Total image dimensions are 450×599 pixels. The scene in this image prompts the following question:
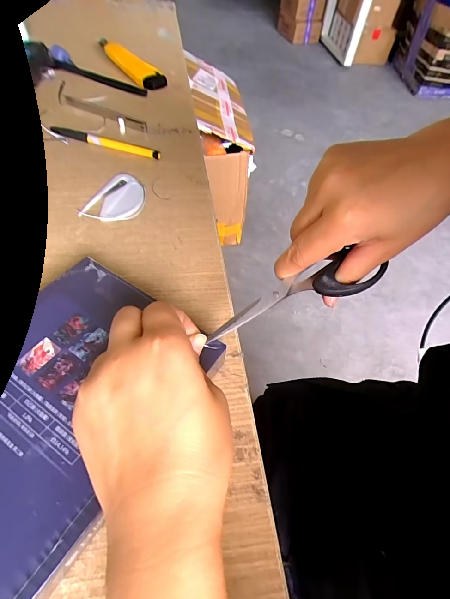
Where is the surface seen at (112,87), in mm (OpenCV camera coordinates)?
(-164, -308, 478)

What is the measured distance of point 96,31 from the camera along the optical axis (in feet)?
2.05

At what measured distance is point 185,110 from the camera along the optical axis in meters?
0.45

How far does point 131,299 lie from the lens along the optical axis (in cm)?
22.9

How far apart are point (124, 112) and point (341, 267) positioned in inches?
15.15

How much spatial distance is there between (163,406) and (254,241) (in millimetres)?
1270

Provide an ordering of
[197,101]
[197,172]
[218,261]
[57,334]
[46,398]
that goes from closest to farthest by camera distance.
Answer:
1. [46,398]
2. [57,334]
3. [218,261]
4. [197,172]
5. [197,101]

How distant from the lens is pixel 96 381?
0.15 m

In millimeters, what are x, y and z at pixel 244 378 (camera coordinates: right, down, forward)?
(14, 55, 229)

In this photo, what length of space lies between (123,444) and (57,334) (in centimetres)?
10.6

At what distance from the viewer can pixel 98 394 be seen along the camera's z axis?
149 mm

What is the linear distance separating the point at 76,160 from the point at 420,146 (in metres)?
0.33

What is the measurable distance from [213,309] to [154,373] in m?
0.12

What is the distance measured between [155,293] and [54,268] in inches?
3.54

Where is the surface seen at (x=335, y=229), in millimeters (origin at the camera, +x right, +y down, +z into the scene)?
(60, -38, 179)

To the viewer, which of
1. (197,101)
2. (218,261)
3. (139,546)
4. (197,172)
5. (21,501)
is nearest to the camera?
(139,546)

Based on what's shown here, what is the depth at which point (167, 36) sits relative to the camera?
62.4 cm

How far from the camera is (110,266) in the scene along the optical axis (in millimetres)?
278

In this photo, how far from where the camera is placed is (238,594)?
16.2 centimetres

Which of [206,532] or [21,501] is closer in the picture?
[206,532]

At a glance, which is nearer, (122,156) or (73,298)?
(73,298)

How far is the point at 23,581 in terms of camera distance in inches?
5.53

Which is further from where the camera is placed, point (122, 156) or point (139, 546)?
point (122, 156)
